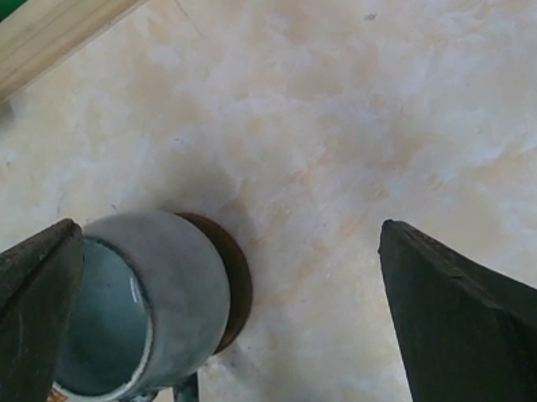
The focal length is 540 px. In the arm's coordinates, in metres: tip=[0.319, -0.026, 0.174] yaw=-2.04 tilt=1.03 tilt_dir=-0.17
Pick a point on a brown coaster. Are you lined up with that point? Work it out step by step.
Brown coaster: at (233, 256)
Spot straight below the gripper: (363, 217)
Error right in the picture ≈ -0.076 m
Error up in the picture ≈ -0.025 m
Picture right, in the arm's axes = (cos(yaw), sin(yaw)) = (cos(-2.04), sin(-2.04)) = (-0.452, -0.892)
Picture up, in the arm's axes = (-sin(yaw), cos(yaw)) = (0.892, -0.452)
Move = error right * picture right + error up * picture up = -0.076 * (-0.452, -0.892) + (-0.025) * (0.892, -0.452) = (0.012, 0.079) m
Target = tip + move = (0.319, -0.026) + (0.012, 0.079) = (0.331, 0.053) m
Distance to move = sqrt(0.012^2 + 0.079^2) = 0.080 m
Lined up (within 0.02 m)? 0.080 >= 0.02, so no
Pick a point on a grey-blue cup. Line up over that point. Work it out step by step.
Grey-blue cup: at (151, 311)
Spot straight below the gripper: (363, 217)
Error right in the picture ≈ -0.073 m
Error up in the picture ≈ -0.042 m
Picture right, in the arm's axes = (cos(yaw), sin(yaw)) = (cos(-2.04), sin(-2.04)) = (-0.452, -0.892)
Picture up, in the arm's axes = (-sin(yaw), cos(yaw)) = (0.892, -0.452)
Move = error right * picture right + error up * picture up = -0.073 * (-0.452, -0.892) + (-0.042) * (0.892, -0.452) = (-0.004, 0.084) m
Target = tip + move = (0.319, -0.026) + (-0.004, 0.084) = (0.315, 0.058) m
Distance to move = sqrt((-0.004)^2 + 0.084^2) = 0.084 m
Lined up before moving (within 0.02 m)? 0.084 >= 0.02, so no
